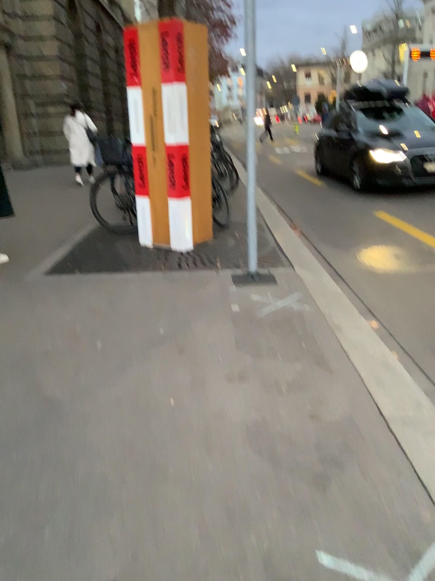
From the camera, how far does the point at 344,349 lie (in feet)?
8.50

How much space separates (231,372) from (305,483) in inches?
32.0

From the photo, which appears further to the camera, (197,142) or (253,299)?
(197,142)

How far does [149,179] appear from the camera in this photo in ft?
15.1

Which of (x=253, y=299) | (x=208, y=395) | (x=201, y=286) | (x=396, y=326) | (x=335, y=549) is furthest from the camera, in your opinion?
(x=201, y=286)

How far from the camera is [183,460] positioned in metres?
1.76

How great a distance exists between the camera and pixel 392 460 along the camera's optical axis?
1745 millimetres

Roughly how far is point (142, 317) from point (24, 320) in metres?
0.77

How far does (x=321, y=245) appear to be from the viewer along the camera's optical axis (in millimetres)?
4887

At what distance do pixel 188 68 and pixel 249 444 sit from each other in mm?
3643

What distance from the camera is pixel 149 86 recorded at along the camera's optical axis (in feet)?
14.2

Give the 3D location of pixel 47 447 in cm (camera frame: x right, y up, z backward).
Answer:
(-65, -63, -185)

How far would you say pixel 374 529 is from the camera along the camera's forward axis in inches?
57.0

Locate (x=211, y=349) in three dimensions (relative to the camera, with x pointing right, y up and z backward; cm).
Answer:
(-3, -36, -262)

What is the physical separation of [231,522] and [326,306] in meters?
1.99

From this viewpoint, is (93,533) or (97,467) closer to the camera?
(93,533)

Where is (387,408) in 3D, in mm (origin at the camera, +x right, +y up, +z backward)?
(735, -534, -2068)

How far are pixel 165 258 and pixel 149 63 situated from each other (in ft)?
5.70

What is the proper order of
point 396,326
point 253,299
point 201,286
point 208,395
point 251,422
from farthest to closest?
point 201,286, point 253,299, point 396,326, point 208,395, point 251,422

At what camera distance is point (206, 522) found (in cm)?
149

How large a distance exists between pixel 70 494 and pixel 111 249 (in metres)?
3.40

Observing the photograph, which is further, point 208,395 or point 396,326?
point 396,326

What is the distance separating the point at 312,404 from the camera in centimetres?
210
